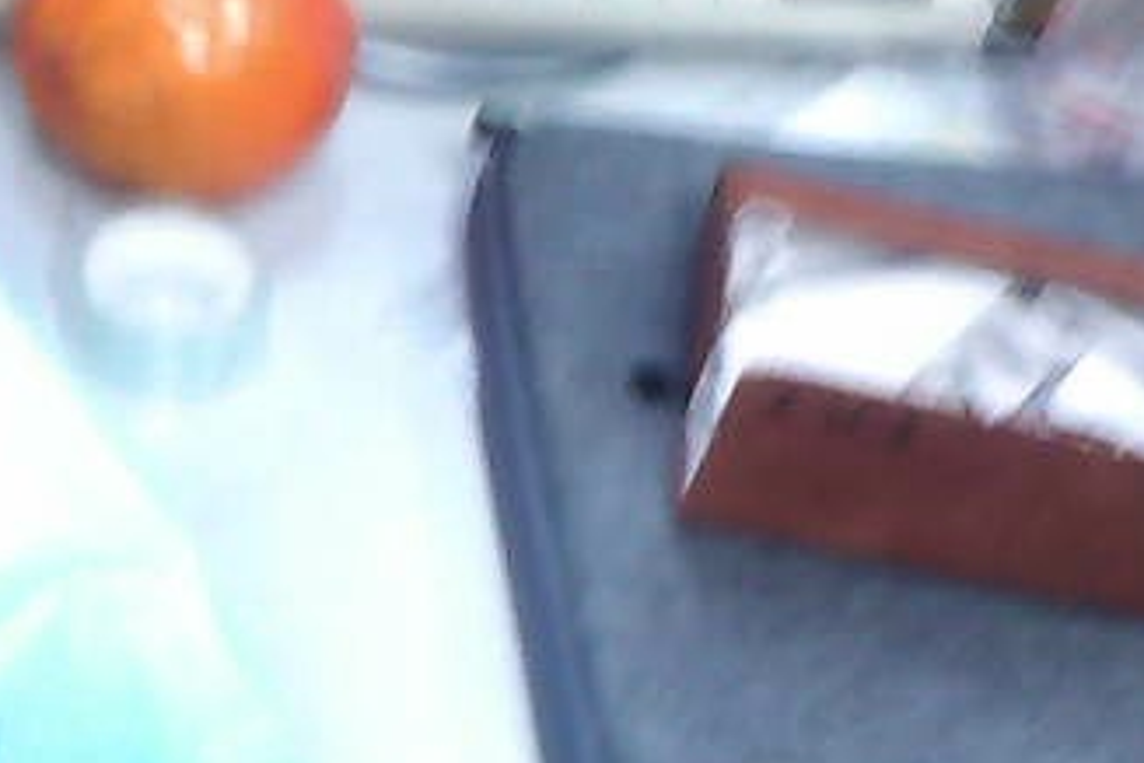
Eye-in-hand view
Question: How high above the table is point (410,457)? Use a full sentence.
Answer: Point (410,457) is 0 mm above the table.

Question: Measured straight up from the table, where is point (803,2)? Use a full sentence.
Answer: Measured up from the table, point (803,2) is at 26 mm.

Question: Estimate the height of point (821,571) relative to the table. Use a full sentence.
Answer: Point (821,571) is 24 mm above the table.

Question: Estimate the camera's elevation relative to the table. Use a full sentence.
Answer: The camera is 280 mm above the table.

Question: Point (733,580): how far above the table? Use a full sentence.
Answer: Point (733,580) is 23 mm above the table.

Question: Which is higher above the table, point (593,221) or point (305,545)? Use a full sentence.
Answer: The one that's higher is point (593,221).

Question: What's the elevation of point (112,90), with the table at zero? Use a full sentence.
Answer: Measured up from the table, point (112,90) is at 43 mm.

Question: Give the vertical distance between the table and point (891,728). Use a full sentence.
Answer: Point (891,728) is 23 mm above the table.

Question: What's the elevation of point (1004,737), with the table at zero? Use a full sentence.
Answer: Point (1004,737) is 24 mm above the table.

